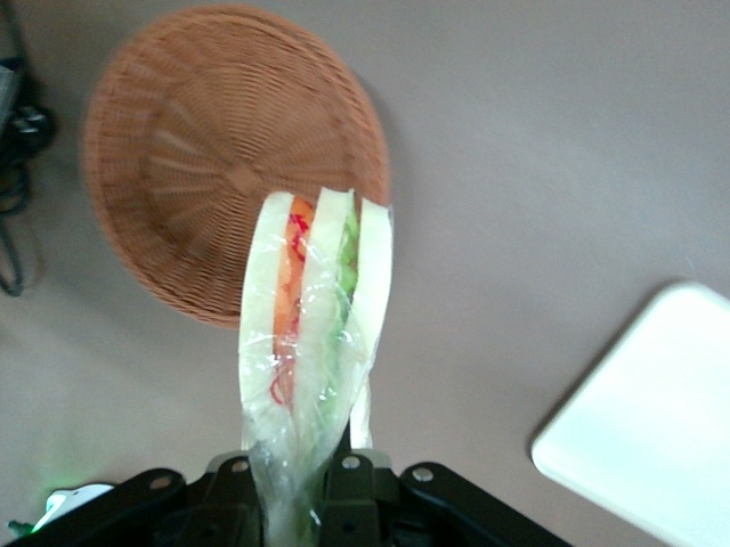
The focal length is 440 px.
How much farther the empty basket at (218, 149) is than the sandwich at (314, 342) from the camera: 309 millimetres.
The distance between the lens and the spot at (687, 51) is 386 millimetres.
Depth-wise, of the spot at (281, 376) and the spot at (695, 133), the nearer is the spot at (281, 376).
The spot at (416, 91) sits 420 millimetres from the camera.
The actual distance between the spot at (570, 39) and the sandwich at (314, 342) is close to 399 millimetres.
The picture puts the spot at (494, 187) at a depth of 438 millimetres.
